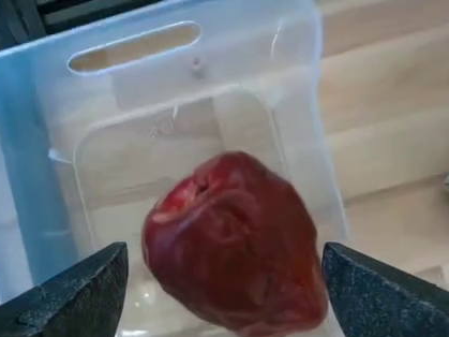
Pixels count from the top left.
Query: Distance between end-effector fingertips and the tub seen at (53,161) (millimeters)? A rough figure will do.
Result: 144
